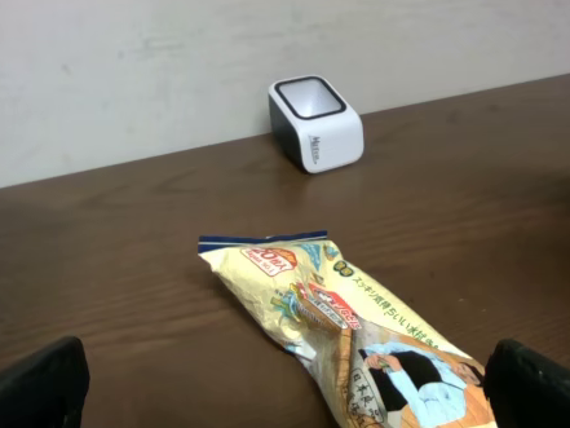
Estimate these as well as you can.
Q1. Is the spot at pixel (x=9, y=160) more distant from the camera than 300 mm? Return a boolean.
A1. true

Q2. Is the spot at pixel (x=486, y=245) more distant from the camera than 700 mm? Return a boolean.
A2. false

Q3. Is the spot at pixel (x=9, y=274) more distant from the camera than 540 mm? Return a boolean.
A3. false

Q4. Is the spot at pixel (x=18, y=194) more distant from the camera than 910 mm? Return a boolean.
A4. false

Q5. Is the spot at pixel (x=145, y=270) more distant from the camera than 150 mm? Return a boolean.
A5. true

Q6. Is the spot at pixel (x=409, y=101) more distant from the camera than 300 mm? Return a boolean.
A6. true

